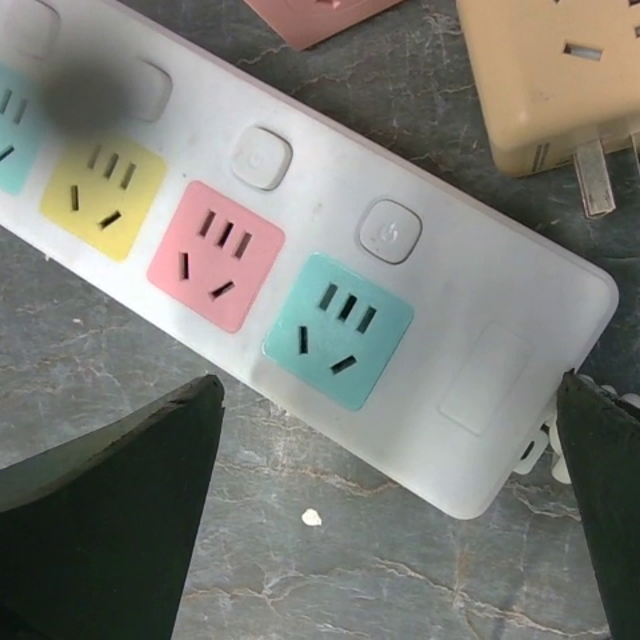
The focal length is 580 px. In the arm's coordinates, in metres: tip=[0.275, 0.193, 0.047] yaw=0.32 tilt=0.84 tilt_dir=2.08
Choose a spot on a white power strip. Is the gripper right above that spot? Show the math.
White power strip: pixel (366, 294)
Spot straight below the gripper: (395, 383)
Error right in the picture ~ -0.008 m
Error up in the picture ~ 0.024 m
Picture right, in the arm's axes = (cos(yaw), sin(yaw)) = (cos(0.32), sin(0.32)) = (0.949, 0.315)
Picture up, in the arm's axes = (-sin(yaw), cos(yaw)) = (-0.315, 0.949)
Move = error right * picture right + error up * picture up = -0.008 * (0.949, 0.315) + 0.024 * (-0.315, 0.949) = (-0.015, 0.020) m
New position = tip + move = (0.275, 0.193) + (-0.015, 0.020) = (0.260, 0.213) m
Length of the move = sqrt((-0.015)**2 + 0.020**2) = 0.025 m
Lined up (within 0.02 m)? 0.025 >= 0.02, so no
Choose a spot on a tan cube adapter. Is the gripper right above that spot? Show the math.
Tan cube adapter: pixel (602, 72)
Spot straight below the gripper: (395, 383)
Error right in the picture ~ 0.048 m
Error up in the picture ~ 0.069 m
Picture right, in the arm's axes = (cos(yaw), sin(yaw)) = (cos(0.32), sin(0.32)) = (0.949, 0.315)
Picture up, in the arm's axes = (-sin(yaw), cos(yaw)) = (-0.315, 0.949)
Move = error right * picture right + error up * picture up = 0.048 * (0.949, 0.315) + 0.069 * (-0.315, 0.949) = (0.024, 0.081) m
New position = tip + move = (0.275, 0.193) + (0.024, 0.081) = (0.299, 0.274) m
Length of the move = sqrt(0.024**2 + 0.081**2) = 0.084 m
Lined up (within 0.02 m)? 0.084 >= 0.02, so no
